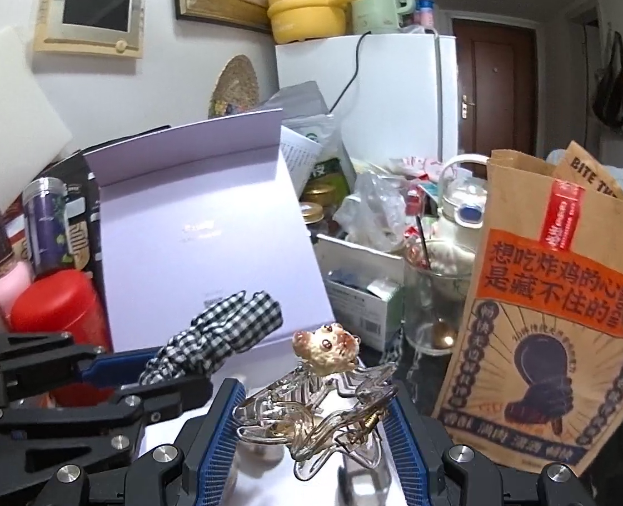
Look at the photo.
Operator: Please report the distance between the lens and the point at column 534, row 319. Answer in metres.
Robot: Around 0.176 metres
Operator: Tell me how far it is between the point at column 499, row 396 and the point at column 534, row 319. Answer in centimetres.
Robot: Around 6.8 centimetres
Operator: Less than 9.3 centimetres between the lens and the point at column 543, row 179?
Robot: Nope
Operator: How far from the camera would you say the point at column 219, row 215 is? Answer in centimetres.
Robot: Around 35.4 centimetres
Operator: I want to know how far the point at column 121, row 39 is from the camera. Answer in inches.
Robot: Around 18.3 inches
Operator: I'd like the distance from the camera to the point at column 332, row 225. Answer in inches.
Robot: Around 19.3 inches
